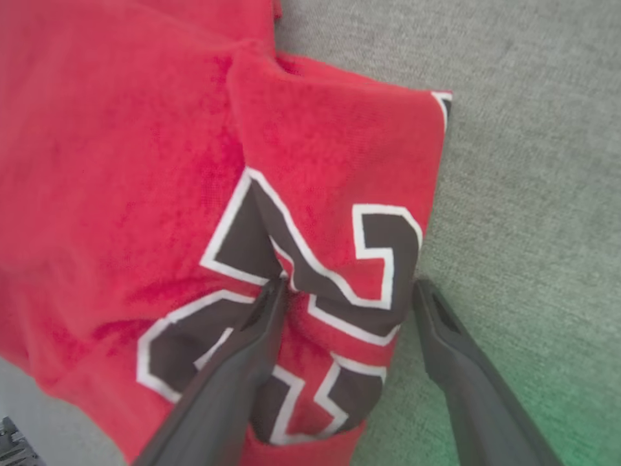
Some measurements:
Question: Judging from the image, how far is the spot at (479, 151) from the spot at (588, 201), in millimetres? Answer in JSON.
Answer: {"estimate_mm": 32}

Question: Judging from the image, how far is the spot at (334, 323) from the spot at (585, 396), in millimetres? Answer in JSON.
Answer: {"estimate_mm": 65}

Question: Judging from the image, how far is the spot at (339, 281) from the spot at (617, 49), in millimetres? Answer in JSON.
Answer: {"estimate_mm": 107}

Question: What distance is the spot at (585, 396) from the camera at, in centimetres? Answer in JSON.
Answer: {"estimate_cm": 7.1}

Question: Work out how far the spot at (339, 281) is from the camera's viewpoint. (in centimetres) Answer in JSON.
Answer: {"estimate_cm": 8.1}

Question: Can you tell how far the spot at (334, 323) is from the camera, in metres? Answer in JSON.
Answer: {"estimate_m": 0.084}

